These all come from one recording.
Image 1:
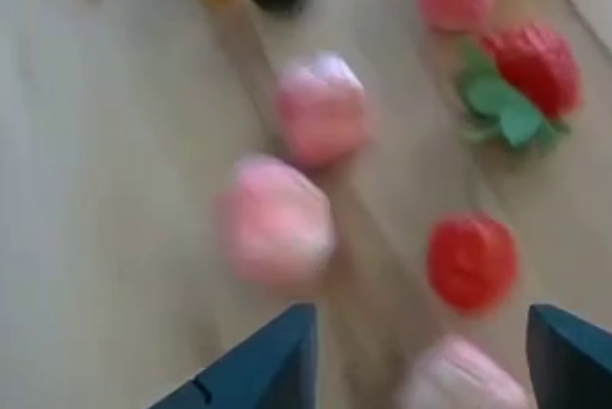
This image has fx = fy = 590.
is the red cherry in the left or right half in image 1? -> right
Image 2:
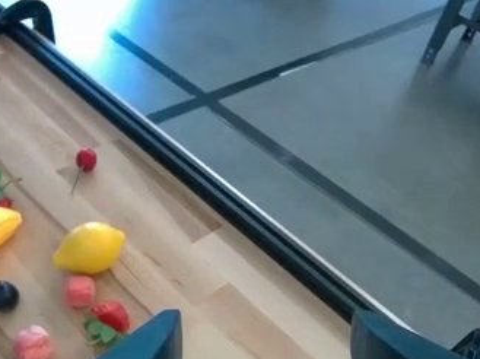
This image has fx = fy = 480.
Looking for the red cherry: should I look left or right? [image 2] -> left
